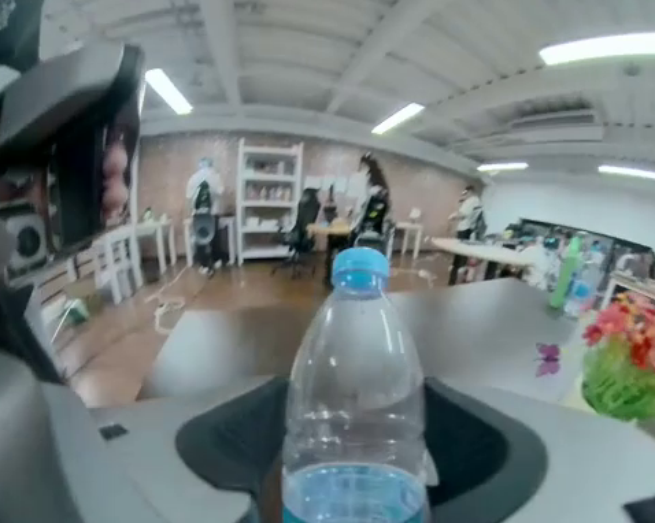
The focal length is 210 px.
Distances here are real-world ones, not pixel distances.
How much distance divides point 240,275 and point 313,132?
301.7cm

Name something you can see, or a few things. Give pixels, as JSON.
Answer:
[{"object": "bottle", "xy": [358, 447]}]

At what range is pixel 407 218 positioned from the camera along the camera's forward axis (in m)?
4.879

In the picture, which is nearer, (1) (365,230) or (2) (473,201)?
(1) (365,230)

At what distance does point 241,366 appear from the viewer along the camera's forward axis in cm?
27.1

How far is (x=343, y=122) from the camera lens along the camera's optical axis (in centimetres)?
362.6

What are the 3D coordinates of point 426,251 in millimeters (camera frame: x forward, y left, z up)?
(5312, -2743, 312)

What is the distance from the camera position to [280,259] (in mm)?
3884

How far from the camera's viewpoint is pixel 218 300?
236.9 cm

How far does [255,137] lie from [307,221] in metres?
2.230

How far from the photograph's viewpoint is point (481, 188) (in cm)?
512.5

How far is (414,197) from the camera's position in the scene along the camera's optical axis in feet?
15.737

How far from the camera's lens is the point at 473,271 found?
2774mm

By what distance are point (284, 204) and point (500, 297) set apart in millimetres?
3572

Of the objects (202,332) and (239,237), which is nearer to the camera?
(202,332)

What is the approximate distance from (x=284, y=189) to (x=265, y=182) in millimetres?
391

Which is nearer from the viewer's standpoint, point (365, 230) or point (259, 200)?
point (365, 230)

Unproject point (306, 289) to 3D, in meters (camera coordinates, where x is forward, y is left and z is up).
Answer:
(2.739, 0.285, -0.370)
